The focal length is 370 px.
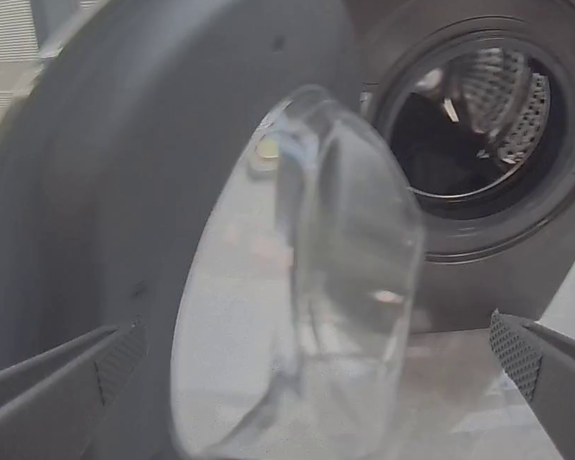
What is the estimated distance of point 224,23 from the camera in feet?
0.40

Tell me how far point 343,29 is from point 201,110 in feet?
0.59

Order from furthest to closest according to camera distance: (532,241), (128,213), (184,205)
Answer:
(532,241), (184,205), (128,213)

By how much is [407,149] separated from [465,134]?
0.20 metres

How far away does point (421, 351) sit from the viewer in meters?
0.74

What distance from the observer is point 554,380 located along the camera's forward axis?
0.226ft

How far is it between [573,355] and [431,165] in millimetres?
638

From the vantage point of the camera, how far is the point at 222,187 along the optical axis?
157mm

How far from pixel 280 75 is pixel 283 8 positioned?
0.113ft

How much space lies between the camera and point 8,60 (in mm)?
1021

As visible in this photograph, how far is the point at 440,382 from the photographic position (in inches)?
27.15

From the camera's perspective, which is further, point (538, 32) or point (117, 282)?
point (538, 32)

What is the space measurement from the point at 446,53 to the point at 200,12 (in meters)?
0.38

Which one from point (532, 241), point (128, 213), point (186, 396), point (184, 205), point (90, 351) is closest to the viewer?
point (90, 351)

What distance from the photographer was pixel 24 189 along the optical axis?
0.09m

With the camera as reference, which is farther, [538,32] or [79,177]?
[538,32]

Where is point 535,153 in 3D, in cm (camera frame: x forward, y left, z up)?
(52.9, -42.0, 11.1)

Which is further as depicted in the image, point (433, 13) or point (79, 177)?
point (433, 13)

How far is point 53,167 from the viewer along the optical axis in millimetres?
90

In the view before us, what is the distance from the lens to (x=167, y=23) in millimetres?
104

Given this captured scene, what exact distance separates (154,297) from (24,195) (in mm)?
60

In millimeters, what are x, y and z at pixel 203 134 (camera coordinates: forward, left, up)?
(132, 32, 35)

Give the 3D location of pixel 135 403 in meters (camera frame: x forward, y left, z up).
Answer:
(0.141, 0.060, -0.071)
